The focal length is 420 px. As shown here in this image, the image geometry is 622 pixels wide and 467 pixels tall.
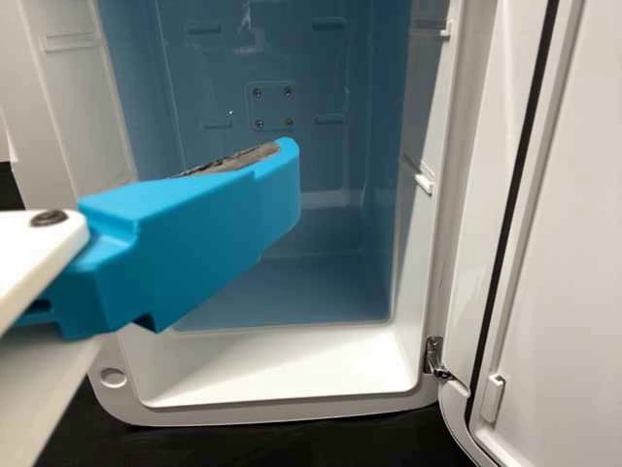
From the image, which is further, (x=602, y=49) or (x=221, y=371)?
(x=221, y=371)

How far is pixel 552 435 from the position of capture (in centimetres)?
23.2

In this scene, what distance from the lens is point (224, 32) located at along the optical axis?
0.392m

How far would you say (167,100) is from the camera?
1.335 feet

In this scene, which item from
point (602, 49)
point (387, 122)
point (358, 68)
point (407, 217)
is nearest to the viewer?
point (602, 49)

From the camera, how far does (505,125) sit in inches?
8.29

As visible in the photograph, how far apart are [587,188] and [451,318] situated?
123mm

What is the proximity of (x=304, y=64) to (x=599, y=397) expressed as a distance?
34.7 cm

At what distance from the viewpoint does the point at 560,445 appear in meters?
0.229

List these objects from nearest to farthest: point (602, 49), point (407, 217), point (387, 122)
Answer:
point (602, 49)
point (407, 217)
point (387, 122)

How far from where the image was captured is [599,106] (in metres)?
0.174

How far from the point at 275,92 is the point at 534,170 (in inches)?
11.00

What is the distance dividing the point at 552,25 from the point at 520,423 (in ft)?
0.699

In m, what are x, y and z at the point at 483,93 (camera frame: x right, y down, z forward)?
(0.091, -0.072, 0.219)

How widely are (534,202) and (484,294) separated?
2.50 inches

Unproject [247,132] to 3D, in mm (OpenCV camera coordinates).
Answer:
(-61, -104, 433)

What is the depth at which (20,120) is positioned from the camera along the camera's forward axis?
220 mm

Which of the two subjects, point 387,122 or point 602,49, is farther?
point 387,122

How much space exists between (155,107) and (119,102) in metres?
0.088

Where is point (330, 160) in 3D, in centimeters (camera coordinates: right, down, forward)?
(2.5, -7.9, 45.3)

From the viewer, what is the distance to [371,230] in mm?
453

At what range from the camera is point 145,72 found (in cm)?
35.5
